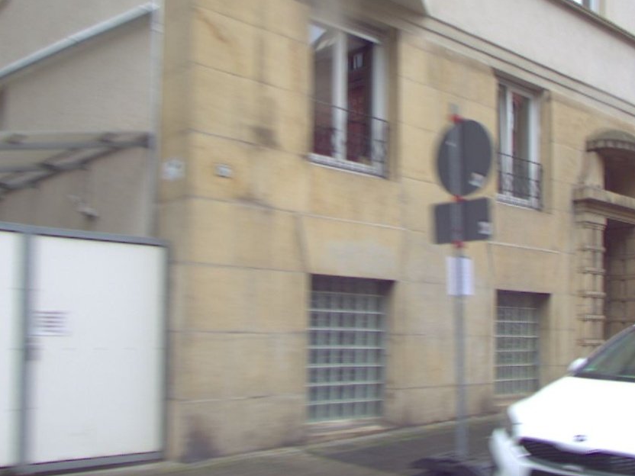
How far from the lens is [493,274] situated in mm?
10168

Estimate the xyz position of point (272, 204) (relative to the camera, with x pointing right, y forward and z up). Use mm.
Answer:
(-463, 7735, 322)

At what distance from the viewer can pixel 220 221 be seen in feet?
23.9

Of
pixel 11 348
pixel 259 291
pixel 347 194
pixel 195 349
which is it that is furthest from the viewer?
pixel 347 194

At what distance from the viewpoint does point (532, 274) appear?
35.4 feet

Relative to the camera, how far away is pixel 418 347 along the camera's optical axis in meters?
9.06

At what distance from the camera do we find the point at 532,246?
1082 centimetres

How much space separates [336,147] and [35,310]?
392 centimetres

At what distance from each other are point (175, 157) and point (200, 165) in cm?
31

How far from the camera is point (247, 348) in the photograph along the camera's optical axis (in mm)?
7372

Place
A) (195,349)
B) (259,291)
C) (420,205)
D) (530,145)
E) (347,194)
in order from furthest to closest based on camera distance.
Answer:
1. (530,145)
2. (420,205)
3. (347,194)
4. (259,291)
5. (195,349)

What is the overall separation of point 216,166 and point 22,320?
2277mm

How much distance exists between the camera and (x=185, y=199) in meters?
7.12

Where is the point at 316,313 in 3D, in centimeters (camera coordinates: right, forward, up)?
(-1, 836, -81)

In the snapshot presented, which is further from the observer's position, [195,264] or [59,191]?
[59,191]

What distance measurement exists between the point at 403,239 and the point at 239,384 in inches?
111

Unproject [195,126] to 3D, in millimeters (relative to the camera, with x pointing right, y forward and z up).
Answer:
(-1145, 7196, 1004)

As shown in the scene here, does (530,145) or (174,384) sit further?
(530,145)

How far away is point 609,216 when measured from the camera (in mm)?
12364

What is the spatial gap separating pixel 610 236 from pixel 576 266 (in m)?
2.01

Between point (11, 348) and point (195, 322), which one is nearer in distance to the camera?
point (11, 348)

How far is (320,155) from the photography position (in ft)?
28.4

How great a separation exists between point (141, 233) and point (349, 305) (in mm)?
2430
